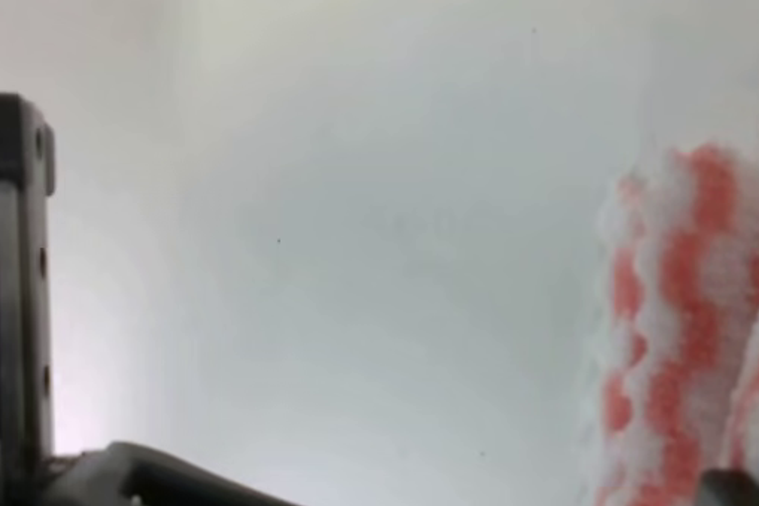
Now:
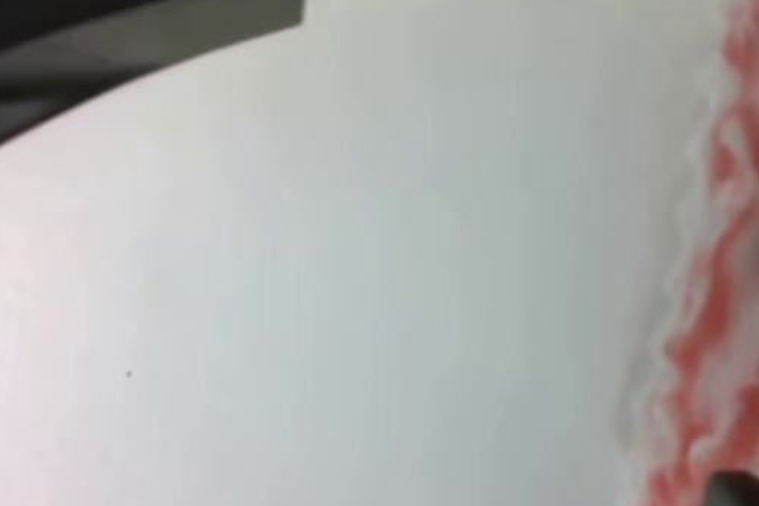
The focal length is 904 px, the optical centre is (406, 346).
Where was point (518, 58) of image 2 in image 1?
[444, 320]
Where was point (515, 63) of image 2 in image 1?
[442, 324]
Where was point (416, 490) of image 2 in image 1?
out of view
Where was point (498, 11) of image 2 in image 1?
[426, 282]
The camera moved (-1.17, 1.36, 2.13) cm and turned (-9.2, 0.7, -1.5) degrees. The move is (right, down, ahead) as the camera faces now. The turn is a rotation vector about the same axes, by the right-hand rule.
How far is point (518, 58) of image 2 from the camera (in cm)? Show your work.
Same point in image 1: (444, 320)
Lens distortion: small
Corrected for the turn = (444, 320) rotated by (9.2, -0.7, 1.5) degrees = (436, 174)
Disparity in y = 174 - 58 = 116 px
Pixels from centre = 174 - 346 = -172 px
Depth = (focal length * move down - pixels from centre * move ahead) / disparity = (904 * 1.36 - (-172) * 2.13) / 116 = (1229.44 - (-366.36)) / 116 = 1595.8 / 116 = 13.8 cm
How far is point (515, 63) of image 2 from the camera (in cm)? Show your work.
Same point in image 1: (442, 324)
Lens distortion: small
Corrected for the turn = (442, 324) rotated by (9.2, -0.7, 1.5) degrees = (434, 178)
Disparity in y = 178 - 63 = 115 px
Pixels from centre = 178 - 346 = -168 px
Depth = (focal length * move down - pixels from centre * move ahead) / disparity = (904 * 1.36 - (-168) * 2.13) / 115 = (1229.44 - (-357.84)) / 115 = 1587.28 / 115 = 13.8 cm
